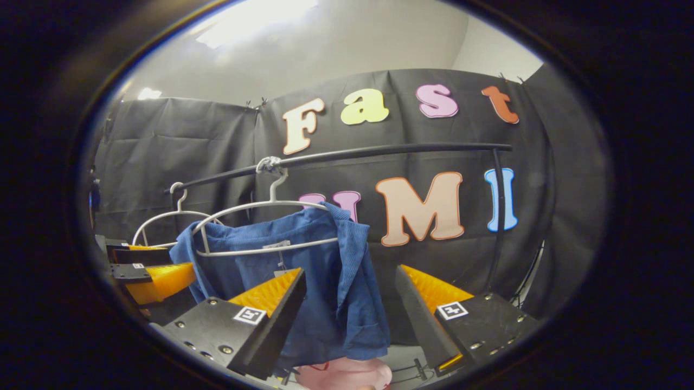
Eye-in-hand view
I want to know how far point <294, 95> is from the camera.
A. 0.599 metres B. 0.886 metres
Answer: B
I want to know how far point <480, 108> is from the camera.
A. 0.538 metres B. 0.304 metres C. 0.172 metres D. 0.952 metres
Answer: A
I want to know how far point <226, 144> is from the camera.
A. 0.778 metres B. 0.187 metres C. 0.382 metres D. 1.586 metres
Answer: A
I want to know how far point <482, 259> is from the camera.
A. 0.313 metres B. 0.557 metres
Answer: B
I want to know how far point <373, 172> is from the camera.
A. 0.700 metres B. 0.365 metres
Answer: A
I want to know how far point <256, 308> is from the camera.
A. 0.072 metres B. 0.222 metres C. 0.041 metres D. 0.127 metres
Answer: A
